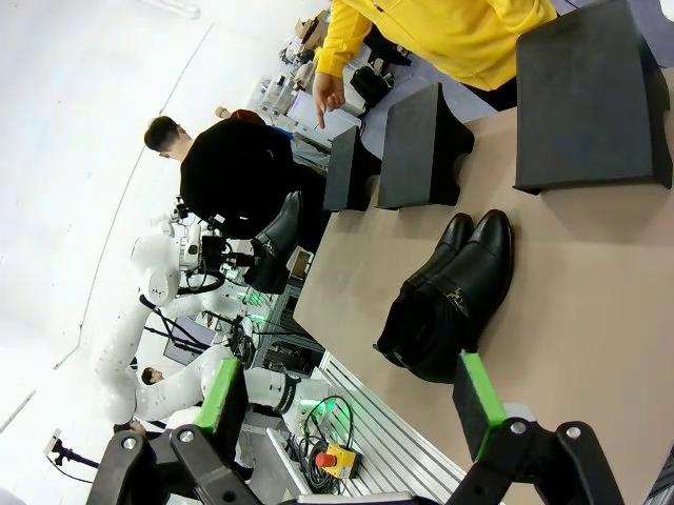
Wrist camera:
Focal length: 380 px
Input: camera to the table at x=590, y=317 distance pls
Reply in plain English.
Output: The z-distance from the camera to the table at x=590, y=317 is 36.8 centimetres.
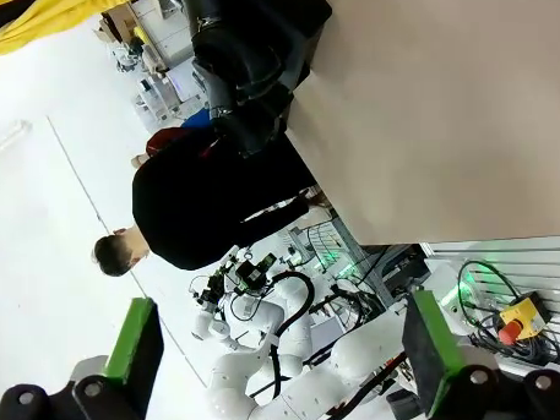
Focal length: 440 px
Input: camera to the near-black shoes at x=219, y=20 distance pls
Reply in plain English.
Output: The z-distance from the camera to the near-black shoes at x=219, y=20 is 61.1 centimetres.
